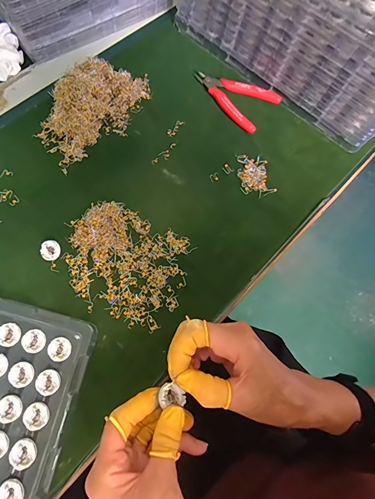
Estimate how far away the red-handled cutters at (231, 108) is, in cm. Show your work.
Endpoints: (195, 75), (256, 128)
Actual size ≈ 12.0 cm
Apparent size = sqrt((256 - 195)^2 + (128 - 75)^2) = 81 px
Focal length ≈ 310 px
Depth = focal length * actual size / apparent size = 310 * 12.0 / 81 = 45.9 cm
